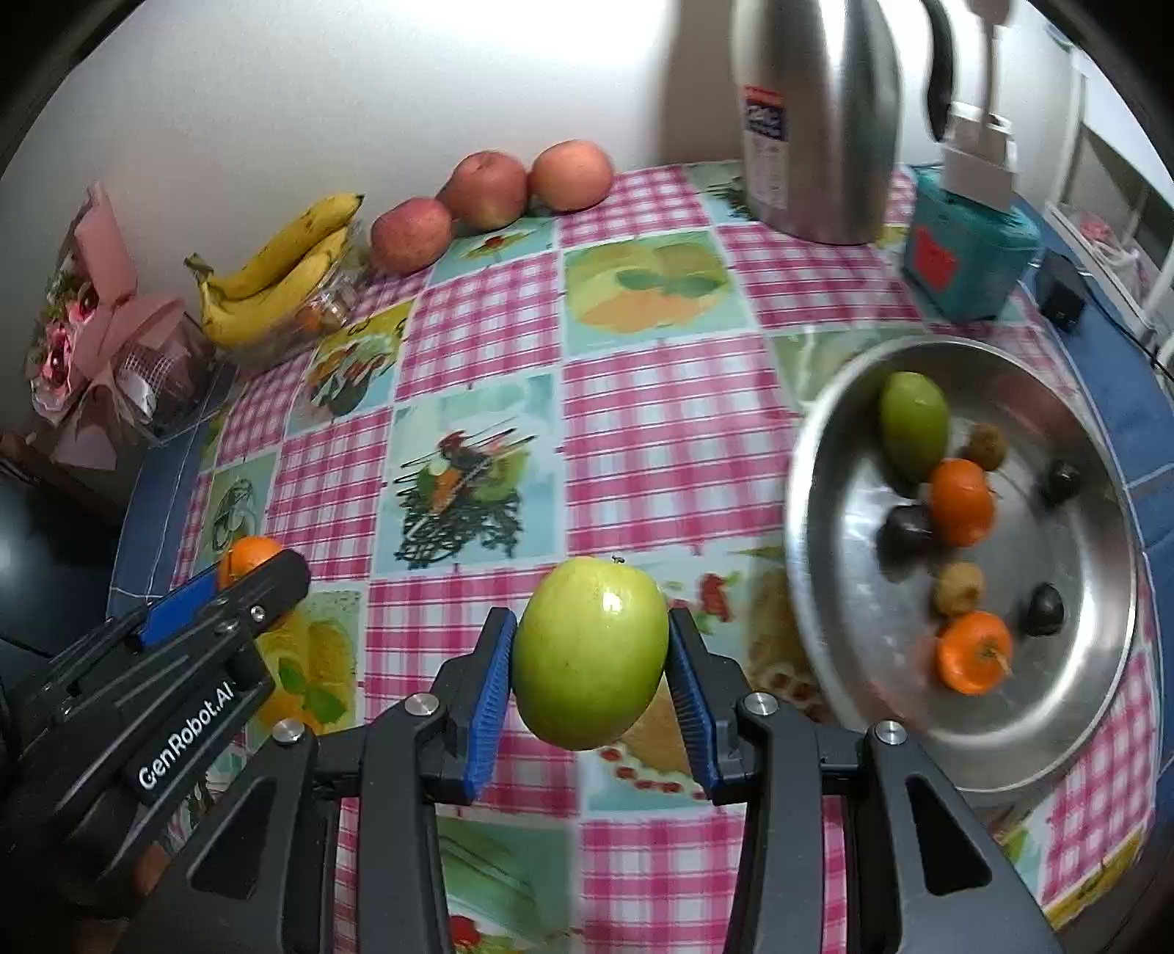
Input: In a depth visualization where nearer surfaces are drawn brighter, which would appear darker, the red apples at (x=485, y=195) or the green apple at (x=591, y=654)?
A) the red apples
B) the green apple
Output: A) the red apples
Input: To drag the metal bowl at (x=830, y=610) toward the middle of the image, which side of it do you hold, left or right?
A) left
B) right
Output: A) left
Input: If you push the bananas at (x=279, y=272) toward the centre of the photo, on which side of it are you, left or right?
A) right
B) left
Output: B) left
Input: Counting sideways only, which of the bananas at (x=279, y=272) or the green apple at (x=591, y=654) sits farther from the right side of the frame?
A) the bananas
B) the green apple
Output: A) the bananas
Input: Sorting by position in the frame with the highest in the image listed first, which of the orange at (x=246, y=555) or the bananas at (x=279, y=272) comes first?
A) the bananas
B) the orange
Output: A) the bananas
